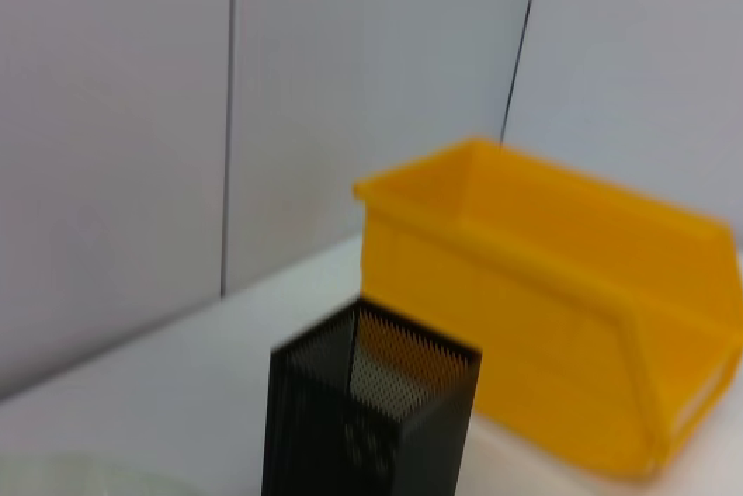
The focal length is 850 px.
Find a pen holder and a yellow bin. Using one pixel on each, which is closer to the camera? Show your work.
Pen holder: pixel (365, 471), depth ≈ 37.3 cm
Yellow bin: pixel (562, 309), depth ≈ 46.7 cm
Depths: 37.3 < 46.7
Closer to the camera: pen holder
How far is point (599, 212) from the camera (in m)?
0.595
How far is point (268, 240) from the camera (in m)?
0.664
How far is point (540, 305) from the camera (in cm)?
47.6
